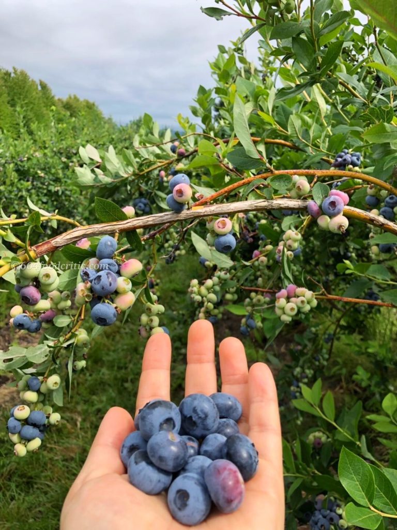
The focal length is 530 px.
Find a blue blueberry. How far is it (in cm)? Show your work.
Pixel: (225, 485)
Opposite edges: (217, 460), (232, 511)
Size in pixels = √((232 − 217)² + (511 − 460)²) = 53 px
True size ≈ 1.9 cm
Distance from the camera = focal length × true size ÷ size in pixels = 530 × 1.9 ÷ 53 = 19.0 cm
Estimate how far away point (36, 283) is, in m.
0.185
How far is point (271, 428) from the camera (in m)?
0.228
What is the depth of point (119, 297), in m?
0.181
